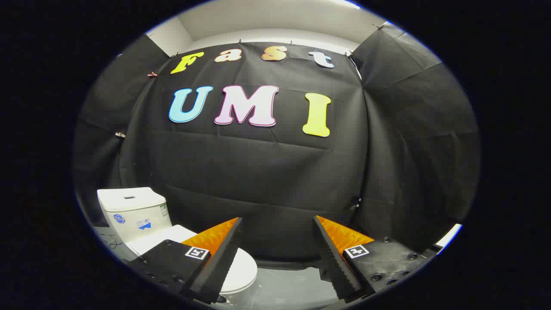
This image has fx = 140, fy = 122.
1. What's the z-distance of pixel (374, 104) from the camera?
It's about 0.773 metres away.
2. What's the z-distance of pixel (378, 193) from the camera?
It's about 0.661 metres away.
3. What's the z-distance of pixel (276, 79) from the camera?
It's about 0.808 metres away.
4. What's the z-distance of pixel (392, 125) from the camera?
It's about 0.637 metres away.
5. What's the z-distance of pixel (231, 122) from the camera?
It's about 0.755 metres away.
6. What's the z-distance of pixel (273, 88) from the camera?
It's about 0.794 metres away.
